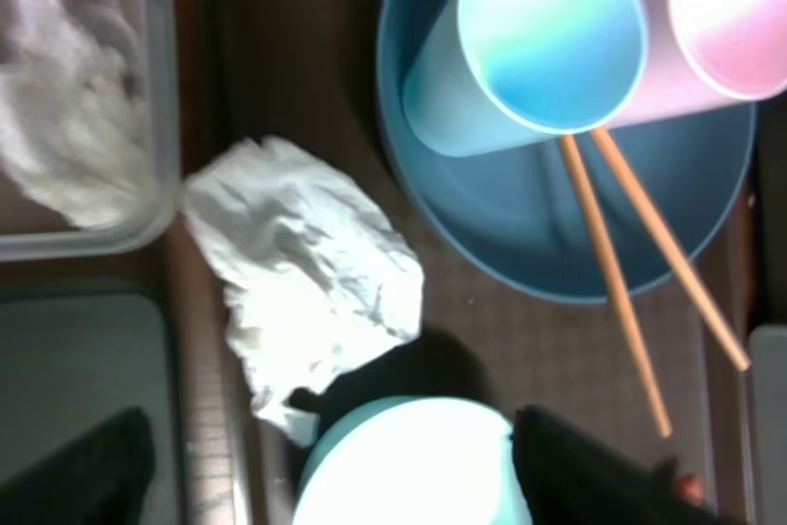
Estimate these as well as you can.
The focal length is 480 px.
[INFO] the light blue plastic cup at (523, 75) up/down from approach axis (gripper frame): 5.5 centimetres up
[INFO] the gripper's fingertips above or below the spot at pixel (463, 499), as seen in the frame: above
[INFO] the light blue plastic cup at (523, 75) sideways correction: 8.9 centimetres right
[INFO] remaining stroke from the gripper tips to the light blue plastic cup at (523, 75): 15.8 centimetres
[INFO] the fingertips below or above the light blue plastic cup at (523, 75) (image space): below
